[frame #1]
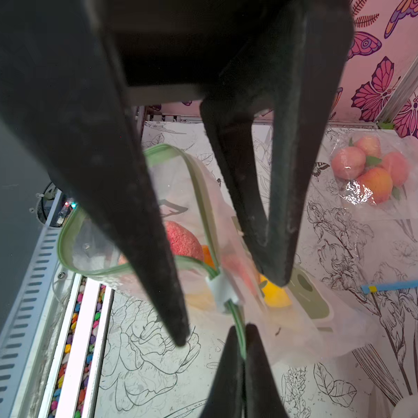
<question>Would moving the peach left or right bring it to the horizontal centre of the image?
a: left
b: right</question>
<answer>a</answer>
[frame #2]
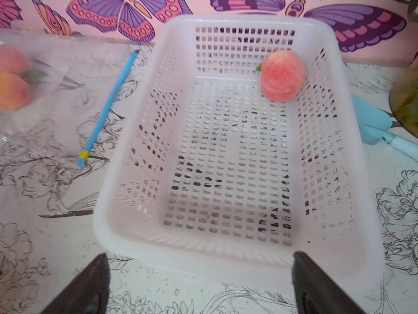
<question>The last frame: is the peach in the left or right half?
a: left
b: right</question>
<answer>a</answer>
